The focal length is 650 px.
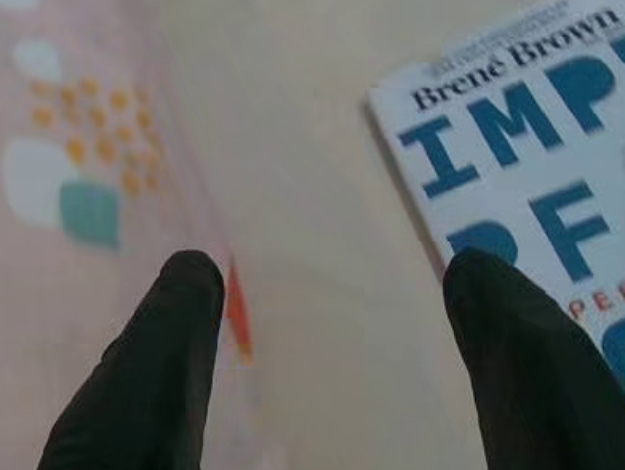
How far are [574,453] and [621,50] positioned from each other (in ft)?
0.96

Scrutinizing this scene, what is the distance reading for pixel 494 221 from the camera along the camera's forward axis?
11.17 inches

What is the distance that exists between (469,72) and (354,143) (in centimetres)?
6.7

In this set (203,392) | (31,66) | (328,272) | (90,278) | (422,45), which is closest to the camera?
(203,392)

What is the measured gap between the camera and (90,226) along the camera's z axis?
18.4 centimetres

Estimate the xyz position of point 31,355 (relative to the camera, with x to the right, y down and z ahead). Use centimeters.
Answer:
(-6.6, 2.8, 14.9)

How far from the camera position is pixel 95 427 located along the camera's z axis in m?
0.07

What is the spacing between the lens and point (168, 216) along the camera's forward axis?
21.7cm

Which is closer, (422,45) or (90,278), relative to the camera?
(90,278)

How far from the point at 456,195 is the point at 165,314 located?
22.8 cm

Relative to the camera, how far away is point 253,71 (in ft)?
1.17

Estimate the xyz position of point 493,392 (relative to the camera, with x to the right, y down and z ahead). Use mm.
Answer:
(23, 20, 87)

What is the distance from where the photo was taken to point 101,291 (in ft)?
0.56

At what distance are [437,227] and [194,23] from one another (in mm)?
198

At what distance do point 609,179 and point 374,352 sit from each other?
0.12 meters

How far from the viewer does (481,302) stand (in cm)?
9.3

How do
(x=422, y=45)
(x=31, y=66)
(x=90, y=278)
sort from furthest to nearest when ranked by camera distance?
(x=422, y=45)
(x=31, y=66)
(x=90, y=278)

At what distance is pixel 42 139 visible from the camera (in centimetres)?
19.2

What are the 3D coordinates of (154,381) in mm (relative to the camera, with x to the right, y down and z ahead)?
(-17, 16, 70)

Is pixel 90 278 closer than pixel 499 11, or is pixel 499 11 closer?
pixel 90 278

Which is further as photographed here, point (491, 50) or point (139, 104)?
point (491, 50)

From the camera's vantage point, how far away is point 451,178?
0.30 metres
